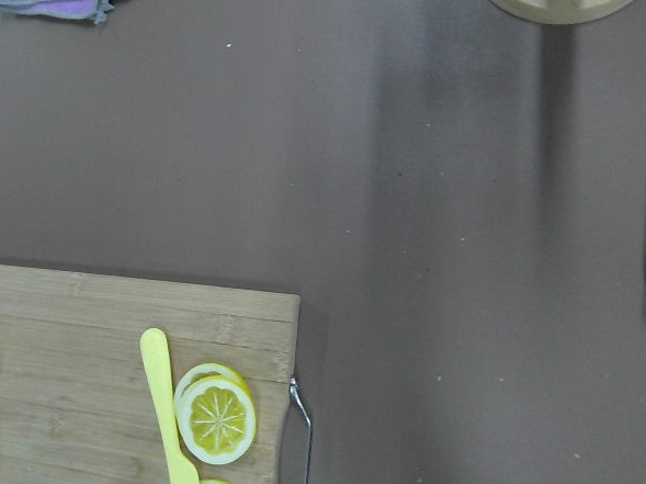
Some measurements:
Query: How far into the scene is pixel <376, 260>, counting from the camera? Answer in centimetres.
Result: About 38.8 cm.
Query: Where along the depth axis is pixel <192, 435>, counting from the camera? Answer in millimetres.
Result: About 367 mm.
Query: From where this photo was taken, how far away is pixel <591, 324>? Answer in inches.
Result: About 14.0 in.
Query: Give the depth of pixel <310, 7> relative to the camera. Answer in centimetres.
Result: About 41.8 cm.
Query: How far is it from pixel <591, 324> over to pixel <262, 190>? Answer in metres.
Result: About 0.262 m.
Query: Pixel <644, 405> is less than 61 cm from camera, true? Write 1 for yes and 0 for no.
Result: 1
